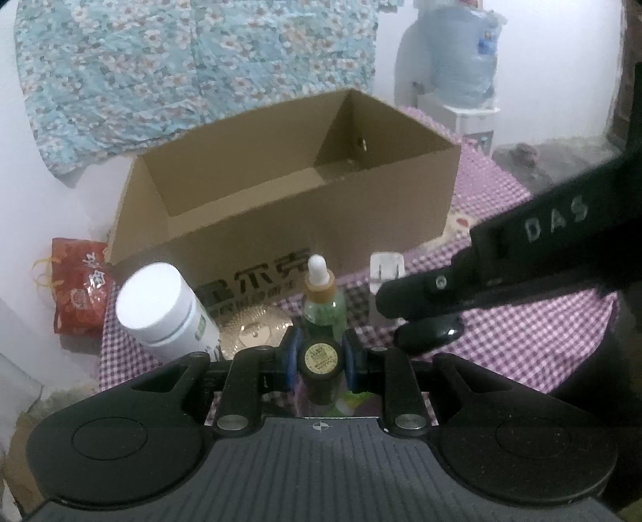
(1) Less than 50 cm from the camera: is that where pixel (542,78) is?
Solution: No.
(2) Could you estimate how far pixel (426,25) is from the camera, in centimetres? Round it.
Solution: 78 cm.
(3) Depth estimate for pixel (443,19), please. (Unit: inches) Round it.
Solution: 27 in.
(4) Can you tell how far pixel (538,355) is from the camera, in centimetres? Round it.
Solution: 20 cm.
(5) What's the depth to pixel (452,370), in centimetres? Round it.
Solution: 8 cm.
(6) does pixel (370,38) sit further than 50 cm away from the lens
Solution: Yes.
